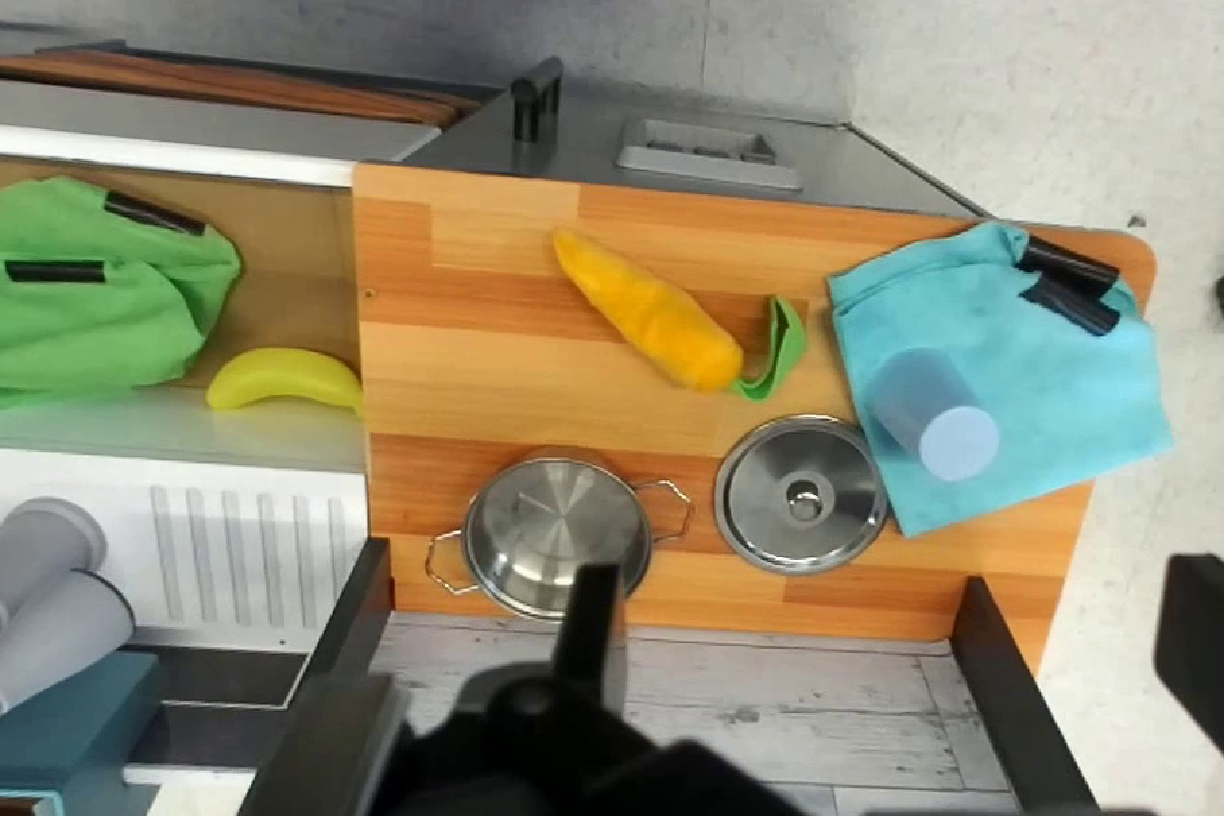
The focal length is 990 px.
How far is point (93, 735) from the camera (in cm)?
45.3
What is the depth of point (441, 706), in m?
0.495
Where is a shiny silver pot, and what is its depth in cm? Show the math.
Location: (556, 525)
Opposite edges: (532, 617), (586, 450)
Span in pixels = √((586 - 532)² + (617 - 450)²) = 176 px
Actual span ≈ 9.7 cm
Distance = focal length × actual span / span in pixels = 990 × 9.7 / 176 = 54.6 cm
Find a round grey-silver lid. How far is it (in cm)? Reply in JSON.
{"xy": [801, 495], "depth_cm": 53.8}
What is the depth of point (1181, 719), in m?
1.288
